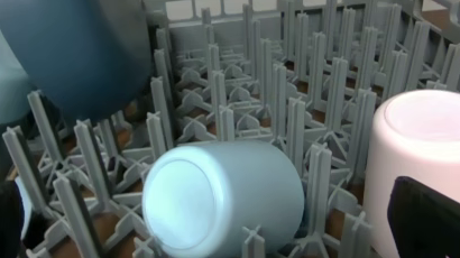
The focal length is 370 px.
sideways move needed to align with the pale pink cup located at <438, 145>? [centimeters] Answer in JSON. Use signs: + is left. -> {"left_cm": -11.0}
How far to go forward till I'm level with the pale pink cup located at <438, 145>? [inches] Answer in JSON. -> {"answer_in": 2.8}
